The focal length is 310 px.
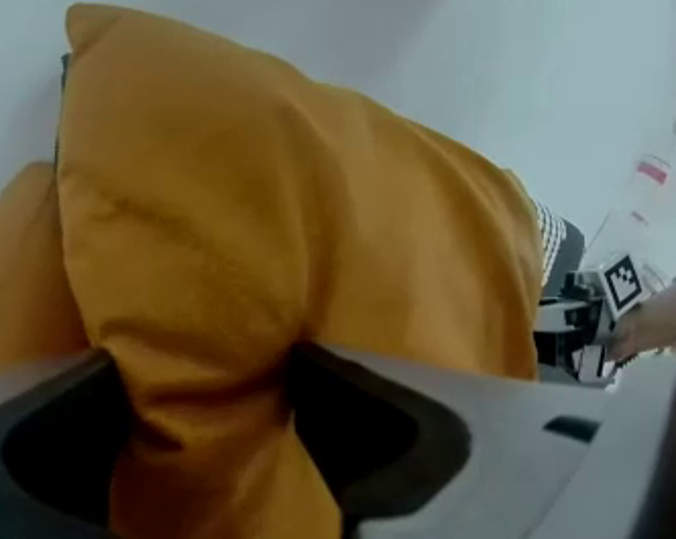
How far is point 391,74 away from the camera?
295 millimetres

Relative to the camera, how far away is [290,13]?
199 mm

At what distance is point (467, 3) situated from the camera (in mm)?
296

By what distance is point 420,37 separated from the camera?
11.36 inches

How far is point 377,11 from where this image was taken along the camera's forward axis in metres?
0.241

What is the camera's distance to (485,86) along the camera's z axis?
1.262 ft

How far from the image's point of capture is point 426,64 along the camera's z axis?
1.028ft

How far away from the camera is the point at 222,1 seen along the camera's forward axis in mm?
168
